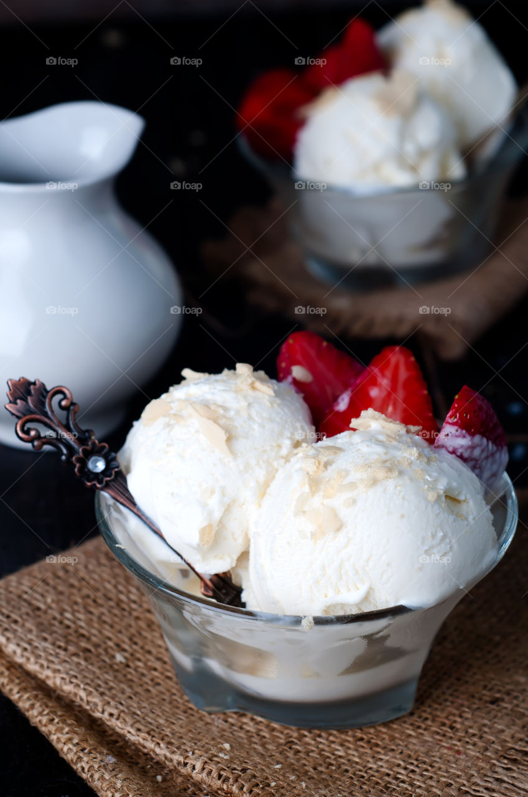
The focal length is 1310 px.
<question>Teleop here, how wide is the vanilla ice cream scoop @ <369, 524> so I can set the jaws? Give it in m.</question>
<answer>0.057 m</answer>
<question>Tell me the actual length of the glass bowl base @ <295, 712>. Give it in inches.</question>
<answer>2.3 in</answer>
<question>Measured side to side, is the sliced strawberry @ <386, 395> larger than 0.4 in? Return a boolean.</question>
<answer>true</answer>
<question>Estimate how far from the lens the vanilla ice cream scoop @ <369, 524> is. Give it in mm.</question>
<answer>309 mm</answer>
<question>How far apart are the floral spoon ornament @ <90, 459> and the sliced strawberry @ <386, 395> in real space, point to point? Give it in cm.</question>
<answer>7.9 cm</answer>
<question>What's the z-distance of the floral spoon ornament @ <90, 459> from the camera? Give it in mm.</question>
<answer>337 mm</answer>
